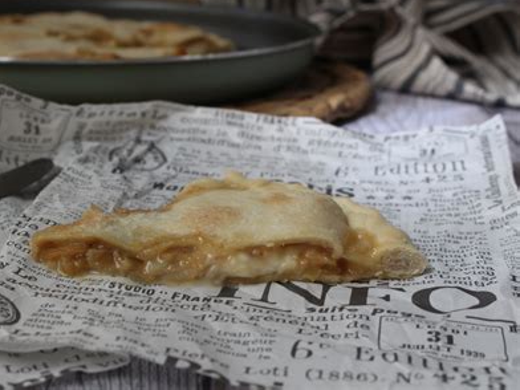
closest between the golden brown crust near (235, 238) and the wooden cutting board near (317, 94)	the golden brown crust
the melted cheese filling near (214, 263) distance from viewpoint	0.56 m
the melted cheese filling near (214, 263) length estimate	0.12 m
